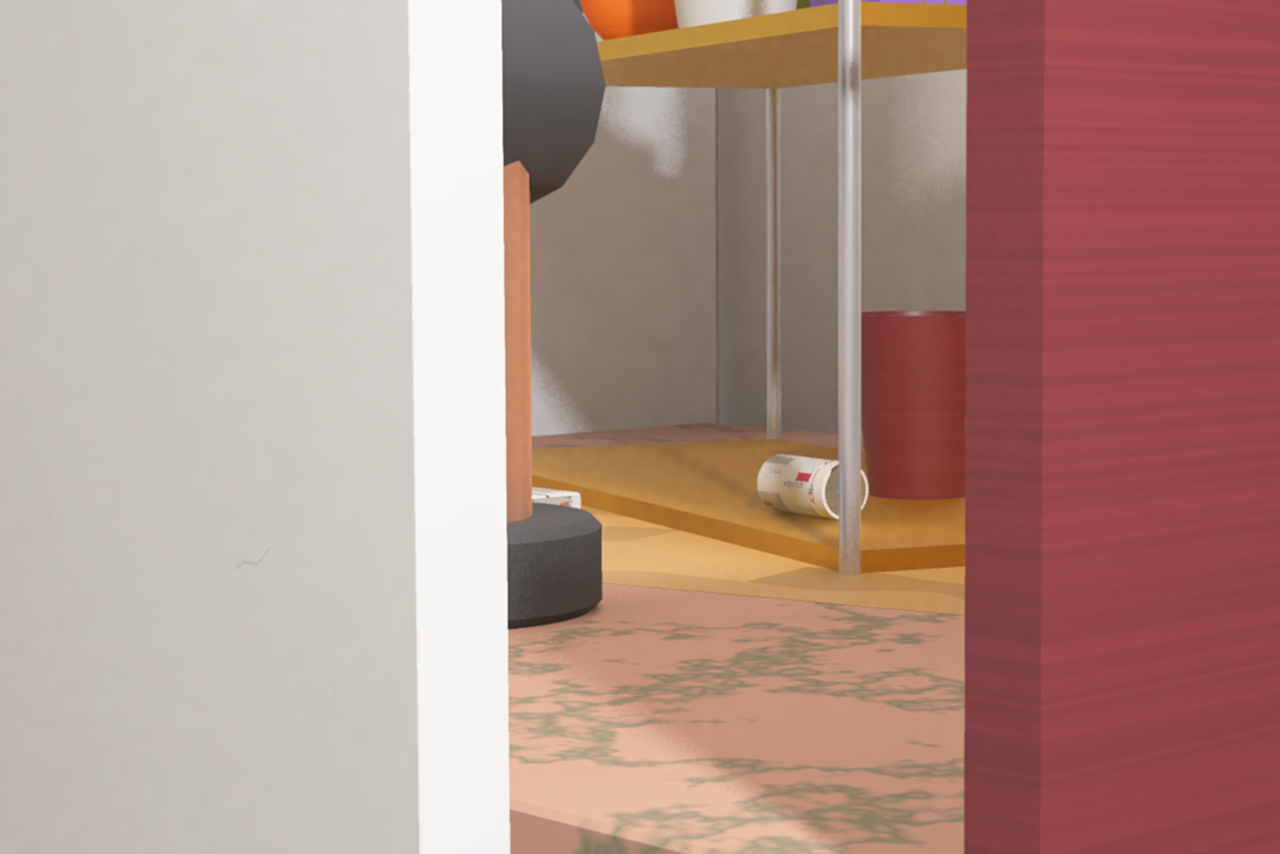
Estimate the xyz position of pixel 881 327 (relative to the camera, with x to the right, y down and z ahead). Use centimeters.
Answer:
(11.5, -4.7, 127.9)

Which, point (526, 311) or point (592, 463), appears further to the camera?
point (592, 463)

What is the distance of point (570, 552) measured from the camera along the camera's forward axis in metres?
0.969

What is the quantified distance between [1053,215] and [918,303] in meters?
1.252

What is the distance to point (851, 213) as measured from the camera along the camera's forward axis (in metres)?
1.080

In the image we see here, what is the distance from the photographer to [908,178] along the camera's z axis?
69.83 inches

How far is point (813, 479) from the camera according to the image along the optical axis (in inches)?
47.40

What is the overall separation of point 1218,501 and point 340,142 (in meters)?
0.209

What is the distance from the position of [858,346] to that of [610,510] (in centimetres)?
27.3

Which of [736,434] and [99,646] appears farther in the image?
[736,434]

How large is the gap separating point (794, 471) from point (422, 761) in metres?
0.758

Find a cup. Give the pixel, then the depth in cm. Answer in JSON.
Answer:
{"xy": [913, 403], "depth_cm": 127.9}

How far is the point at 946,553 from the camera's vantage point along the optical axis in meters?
1.113

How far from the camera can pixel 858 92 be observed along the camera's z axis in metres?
1.077

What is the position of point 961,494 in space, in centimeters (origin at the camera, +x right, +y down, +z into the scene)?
(15.5, 3.3, 129.5)

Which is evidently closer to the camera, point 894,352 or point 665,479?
point 894,352

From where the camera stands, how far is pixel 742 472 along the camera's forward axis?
1430 mm

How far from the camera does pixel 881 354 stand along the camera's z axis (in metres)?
1.282
